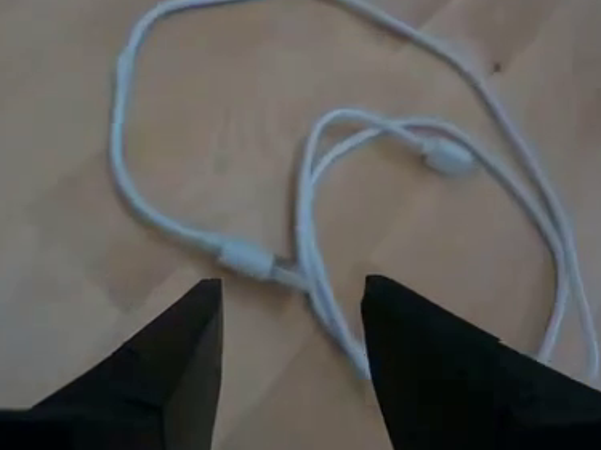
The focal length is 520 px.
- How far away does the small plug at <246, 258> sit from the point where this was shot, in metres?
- The estimated depth of the small plug at <246, 258> from the camera is 0.152 m.
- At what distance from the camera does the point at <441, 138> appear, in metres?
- From the lens, the point at <441, 138> is about 0.210 m away.
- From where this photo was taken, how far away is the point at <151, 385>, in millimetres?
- Looking through the camera, the point at <151, 385> is about 62 mm away.
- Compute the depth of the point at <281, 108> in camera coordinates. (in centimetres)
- Seen from the camera, the point at <281, 108> lies at a depth of 18.3 cm.
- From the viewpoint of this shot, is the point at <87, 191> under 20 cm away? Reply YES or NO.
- YES
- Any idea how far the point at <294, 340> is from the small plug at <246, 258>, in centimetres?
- The actual distance between the point at <294, 340> and the small plug at <246, 258> is close to 2.8 cm.
